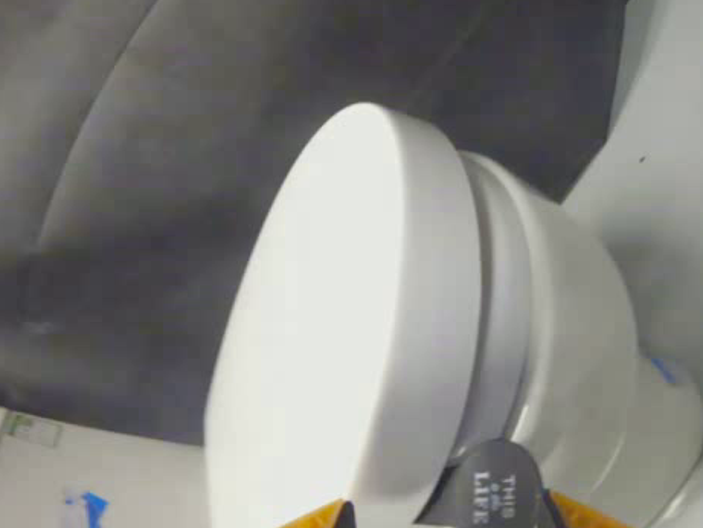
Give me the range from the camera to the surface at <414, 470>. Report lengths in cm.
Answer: It's about 15.6 centimeters away.
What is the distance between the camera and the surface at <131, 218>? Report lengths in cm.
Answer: I'd say 62.8 centimeters.
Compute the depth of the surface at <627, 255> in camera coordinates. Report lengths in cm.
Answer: About 55.3 centimeters from the camera.
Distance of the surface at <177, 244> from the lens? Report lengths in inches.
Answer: Roughly 26.0 inches.
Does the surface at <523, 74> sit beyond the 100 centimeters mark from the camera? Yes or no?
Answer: No.
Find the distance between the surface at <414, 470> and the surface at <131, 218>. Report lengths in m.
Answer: About 0.589 meters apart.
